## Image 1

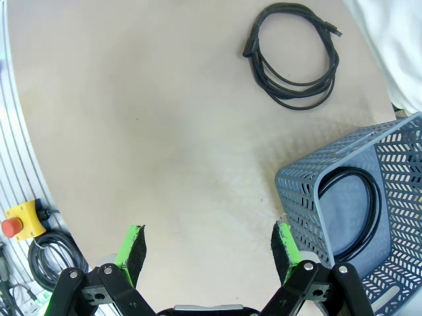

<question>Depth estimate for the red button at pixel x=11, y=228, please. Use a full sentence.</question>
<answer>By my estimate, the red button at pixel x=11, y=228 is 325 millimeters from the camera.</answer>
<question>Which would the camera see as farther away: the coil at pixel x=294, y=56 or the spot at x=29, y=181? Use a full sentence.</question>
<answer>Of the coil at pixel x=294, y=56 and the spot at x=29, y=181, the one with the larger depth is the spot at x=29, y=181.</answer>
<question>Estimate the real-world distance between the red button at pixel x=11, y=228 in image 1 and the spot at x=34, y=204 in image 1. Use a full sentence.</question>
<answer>A straight line from the red button at pixel x=11, y=228 in image 1 to the spot at x=34, y=204 in image 1 would be 82 millimeters long.</answer>
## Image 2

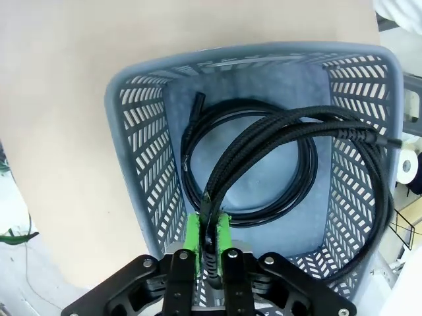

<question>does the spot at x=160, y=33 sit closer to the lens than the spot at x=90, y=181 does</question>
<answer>Yes</answer>
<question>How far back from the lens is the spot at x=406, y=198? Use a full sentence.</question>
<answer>Looking through the camera, the spot at x=406, y=198 is about 1261 millimeters away.</answer>
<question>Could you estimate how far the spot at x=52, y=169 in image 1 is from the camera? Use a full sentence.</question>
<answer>The distance between the lens and the spot at x=52, y=169 in image 1 is 293 millimeters.</answer>
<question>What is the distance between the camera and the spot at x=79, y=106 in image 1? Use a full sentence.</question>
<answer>By my estimate, the spot at x=79, y=106 in image 1 is 293 millimeters from the camera.</answer>
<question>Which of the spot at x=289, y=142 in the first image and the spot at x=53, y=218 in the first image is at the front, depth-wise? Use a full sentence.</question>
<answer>When the spot at x=289, y=142 in the first image and the spot at x=53, y=218 in the first image are compared by distance to the camera, the closer is the spot at x=289, y=142 in the first image.</answer>
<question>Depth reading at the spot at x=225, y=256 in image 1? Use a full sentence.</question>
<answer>The distance between the camera and the spot at x=225, y=256 in image 1 comes out to 330 millimeters.</answer>
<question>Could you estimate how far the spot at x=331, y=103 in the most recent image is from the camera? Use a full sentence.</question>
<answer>The distance from the camera to the spot at x=331, y=103 in the most recent image is 258 millimeters.</answer>
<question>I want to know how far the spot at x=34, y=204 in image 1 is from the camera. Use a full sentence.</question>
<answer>The distance from the camera to the spot at x=34, y=204 in image 1 is 397 millimeters.</answer>
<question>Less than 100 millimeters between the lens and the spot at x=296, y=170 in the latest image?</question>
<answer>No</answer>
